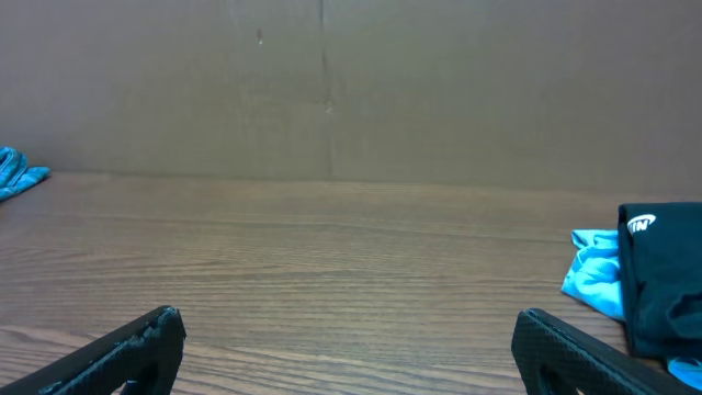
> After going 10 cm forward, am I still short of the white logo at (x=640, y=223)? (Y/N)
Y.
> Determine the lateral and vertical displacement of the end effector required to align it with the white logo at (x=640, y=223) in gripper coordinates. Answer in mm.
Right: 290 mm; down: 99 mm.
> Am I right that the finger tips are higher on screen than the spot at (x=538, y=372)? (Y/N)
Y.
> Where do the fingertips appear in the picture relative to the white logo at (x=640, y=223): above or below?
Below.
